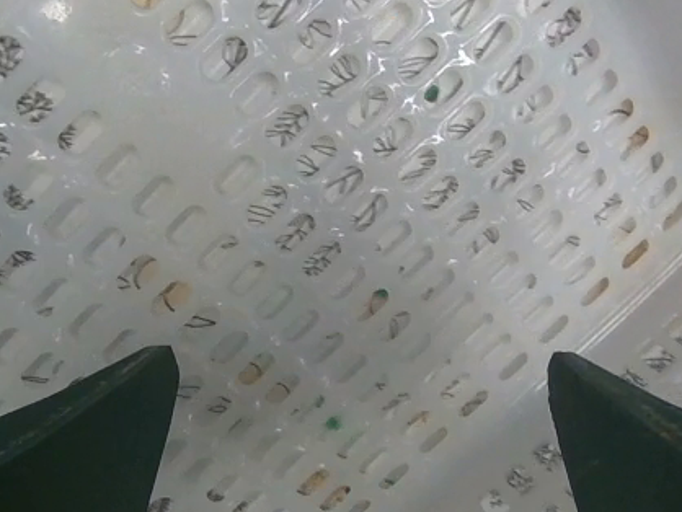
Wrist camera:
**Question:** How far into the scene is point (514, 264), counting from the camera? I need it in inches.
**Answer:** 7.0 in.

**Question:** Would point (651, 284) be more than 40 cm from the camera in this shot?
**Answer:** No

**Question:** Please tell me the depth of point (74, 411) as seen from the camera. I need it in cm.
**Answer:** About 10.2 cm from the camera.

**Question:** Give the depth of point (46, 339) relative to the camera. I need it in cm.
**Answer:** About 15.1 cm.

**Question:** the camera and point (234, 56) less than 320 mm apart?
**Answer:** Yes

